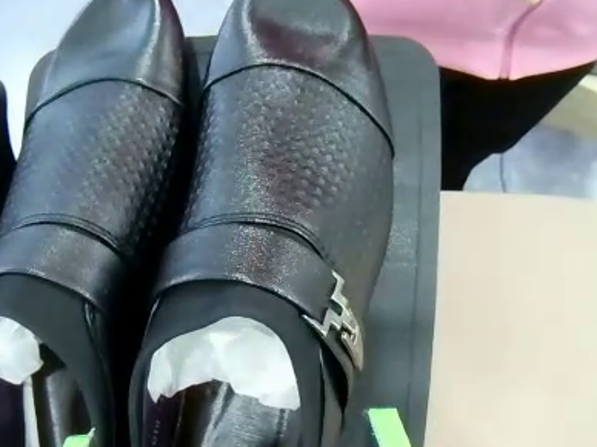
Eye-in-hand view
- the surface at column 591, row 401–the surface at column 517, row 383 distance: 5.5 cm
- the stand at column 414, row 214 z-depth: 25.6 cm
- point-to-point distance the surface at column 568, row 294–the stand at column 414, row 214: 15.7 cm
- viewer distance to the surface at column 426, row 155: 25.8 cm
